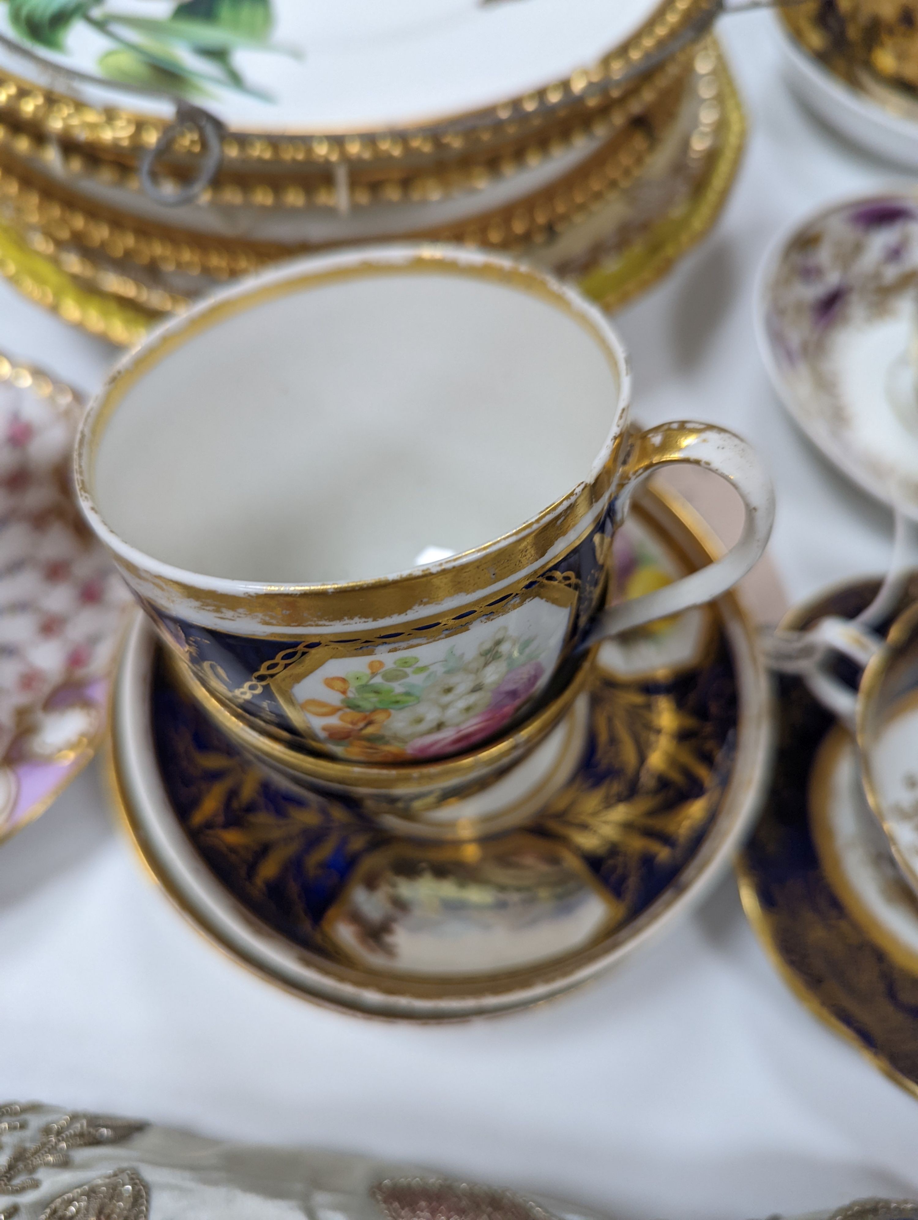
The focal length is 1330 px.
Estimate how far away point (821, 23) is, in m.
0.319
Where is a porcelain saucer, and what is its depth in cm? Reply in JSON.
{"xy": [477, 890], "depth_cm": 23.0}
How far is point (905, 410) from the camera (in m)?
0.279
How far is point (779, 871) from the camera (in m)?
0.224
